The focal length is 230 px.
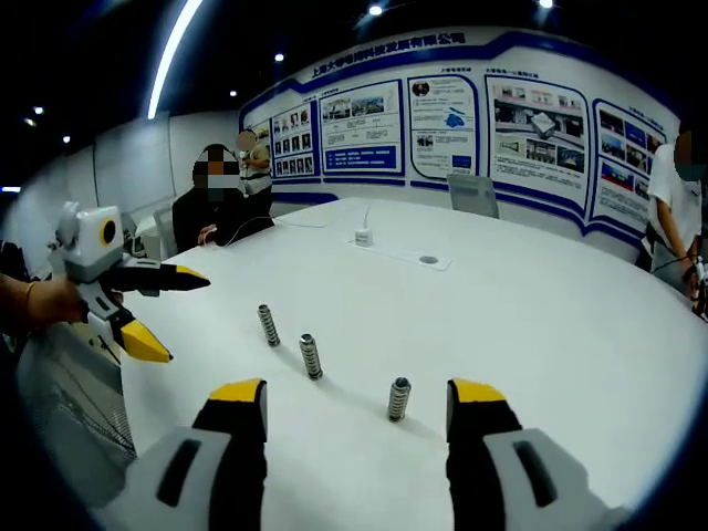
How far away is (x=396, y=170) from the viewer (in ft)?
7.383

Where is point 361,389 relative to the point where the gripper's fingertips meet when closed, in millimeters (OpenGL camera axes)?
(-1, -58, -94)

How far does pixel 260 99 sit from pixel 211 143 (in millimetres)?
1371

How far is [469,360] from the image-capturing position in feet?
0.792

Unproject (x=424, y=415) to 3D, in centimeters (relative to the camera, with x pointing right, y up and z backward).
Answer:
(6.3, -13.5, -18.6)

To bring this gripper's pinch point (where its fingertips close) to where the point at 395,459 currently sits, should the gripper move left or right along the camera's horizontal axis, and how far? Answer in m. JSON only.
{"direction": "right", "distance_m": 0.027}

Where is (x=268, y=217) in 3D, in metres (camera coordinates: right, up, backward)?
(-0.334, 0.209, -0.802)

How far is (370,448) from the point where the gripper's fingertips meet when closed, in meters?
0.096

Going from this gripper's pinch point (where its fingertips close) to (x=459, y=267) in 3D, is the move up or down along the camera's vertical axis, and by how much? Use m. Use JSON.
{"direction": "up", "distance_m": 0.075}

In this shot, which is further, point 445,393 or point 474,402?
point 445,393

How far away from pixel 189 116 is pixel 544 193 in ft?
18.190

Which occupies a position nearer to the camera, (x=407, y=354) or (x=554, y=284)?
(x=407, y=354)

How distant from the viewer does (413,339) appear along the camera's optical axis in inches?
11.16

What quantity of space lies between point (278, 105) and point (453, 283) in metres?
3.868

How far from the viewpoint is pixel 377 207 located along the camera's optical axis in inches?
39.22

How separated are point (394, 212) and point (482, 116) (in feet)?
5.080

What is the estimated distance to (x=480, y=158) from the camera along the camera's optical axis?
1660mm

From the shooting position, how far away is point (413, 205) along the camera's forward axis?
1.048 metres

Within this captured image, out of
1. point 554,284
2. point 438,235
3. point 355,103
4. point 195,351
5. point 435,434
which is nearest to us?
point 435,434

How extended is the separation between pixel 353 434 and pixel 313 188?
3.298m

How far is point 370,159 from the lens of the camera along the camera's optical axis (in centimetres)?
237.1

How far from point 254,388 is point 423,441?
15.9cm

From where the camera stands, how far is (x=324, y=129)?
2536 millimetres

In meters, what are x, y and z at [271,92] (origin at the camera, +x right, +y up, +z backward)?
(-1.427, 2.988, -2.769)

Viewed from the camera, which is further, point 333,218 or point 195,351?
point 333,218

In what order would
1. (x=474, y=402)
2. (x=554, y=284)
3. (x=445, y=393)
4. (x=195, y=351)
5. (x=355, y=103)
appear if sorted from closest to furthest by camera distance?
(x=474, y=402), (x=445, y=393), (x=195, y=351), (x=554, y=284), (x=355, y=103)

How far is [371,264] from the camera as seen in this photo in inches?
18.89
